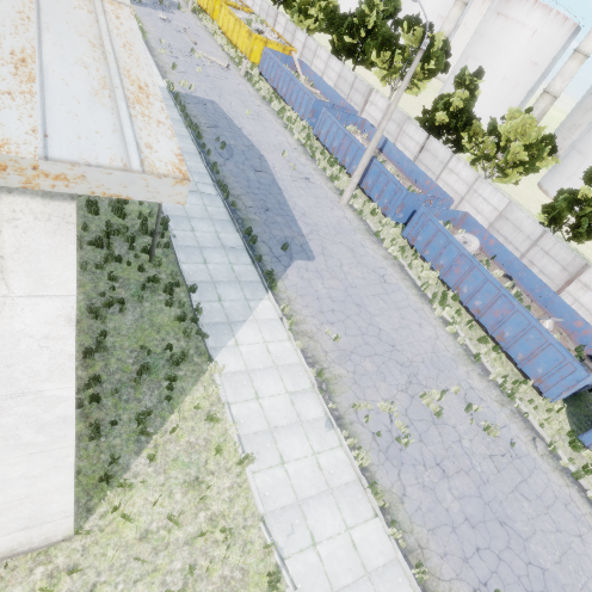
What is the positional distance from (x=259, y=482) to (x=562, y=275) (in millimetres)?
21340

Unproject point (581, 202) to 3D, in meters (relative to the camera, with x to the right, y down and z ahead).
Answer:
(19.63, -6.38, 26.13)

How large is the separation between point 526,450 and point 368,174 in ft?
60.2

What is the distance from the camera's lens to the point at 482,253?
2303cm

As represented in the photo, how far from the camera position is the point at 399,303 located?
58.3 ft

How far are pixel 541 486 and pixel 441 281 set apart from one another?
11.0 m

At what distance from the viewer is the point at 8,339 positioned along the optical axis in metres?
3.31

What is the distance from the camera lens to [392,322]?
1646 centimetres

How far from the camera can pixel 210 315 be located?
42.1ft

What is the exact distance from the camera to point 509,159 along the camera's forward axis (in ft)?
85.8

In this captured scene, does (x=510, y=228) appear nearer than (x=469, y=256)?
No

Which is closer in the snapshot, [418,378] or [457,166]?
[418,378]

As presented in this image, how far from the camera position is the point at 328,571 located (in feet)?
28.0

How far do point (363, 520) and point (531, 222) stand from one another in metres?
21.2

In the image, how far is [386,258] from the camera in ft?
67.4

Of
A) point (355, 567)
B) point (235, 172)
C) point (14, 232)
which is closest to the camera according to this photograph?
point (14, 232)

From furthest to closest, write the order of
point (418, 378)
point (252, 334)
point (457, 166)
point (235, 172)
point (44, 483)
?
point (457, 166) > point (235, 172) > point (418, 378) > point (252, 334) > point (44, 483)

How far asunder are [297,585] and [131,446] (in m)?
4.83

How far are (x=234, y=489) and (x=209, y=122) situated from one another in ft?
74.0

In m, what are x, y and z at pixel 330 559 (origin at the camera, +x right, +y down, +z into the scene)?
(0.80, 6.15, 8.73)

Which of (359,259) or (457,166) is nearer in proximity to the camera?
(359,259)

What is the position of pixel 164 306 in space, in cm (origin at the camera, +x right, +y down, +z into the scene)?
(-425, 35, 1240)

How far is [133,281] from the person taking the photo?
12.7 meters
